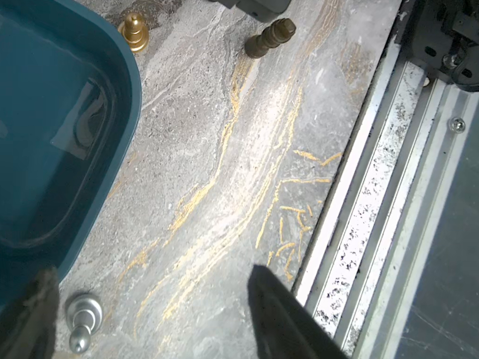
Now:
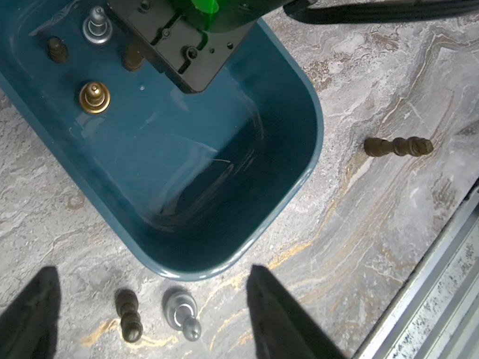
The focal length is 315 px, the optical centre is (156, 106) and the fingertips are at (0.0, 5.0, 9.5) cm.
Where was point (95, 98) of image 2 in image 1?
out of view
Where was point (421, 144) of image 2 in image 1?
[282, 27]
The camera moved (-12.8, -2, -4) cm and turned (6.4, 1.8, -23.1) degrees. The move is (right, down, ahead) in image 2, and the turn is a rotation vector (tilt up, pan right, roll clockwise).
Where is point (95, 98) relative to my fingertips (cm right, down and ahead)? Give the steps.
Same point in image 1: out of view, so can't triangulate
Depth: about 23.9 cm
Right of the camera = (x - centre x) * depth / focal length = (95 - 156) * 23.9 / 315 = -4.6 cm
Down from the camera = (y - centre y) * depth / focal length = (98 - 106) * 23.9 / 315 = -0.6 cm
From the fingertips = (right, down, depth) - fingertips = (-4.6, -0.6, 23.9) - (0.0, 5.0, 9.5) = (-4.6, -5.6, 14.4) cm
Is that point where the fingertips would close? no
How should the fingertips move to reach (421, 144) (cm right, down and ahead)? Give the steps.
Same point in image 1: (282, 27)
Lens distortion: small
With the camera's turn undone = (282, 27) rotated by (-6.4, -1.8, 23.1) degrees = (283, 115)
Shift in x = 283 - 421 = -138 px
Pixels from centre = 283 - 156 = 127 px
Depth = (focal length * move right - pixels from centre * move ahead) / shift = (315 * (-12.8) - 127 * (-4)) / (-138) = (-4032 - (-508)) / (-138) = -3524 / (-138) = 25.5 cm
Right of the camera: about 21.6 cm
Down from the camera: about 2.9 cm
From the fingertips = (right, down, depth) - fingertips = (21.6, 2.9, 25.5) - (0.0, 5.0, 9.5) = (21.6, -2.1, 16.0) cm
Is that point where the fingertips would close? no
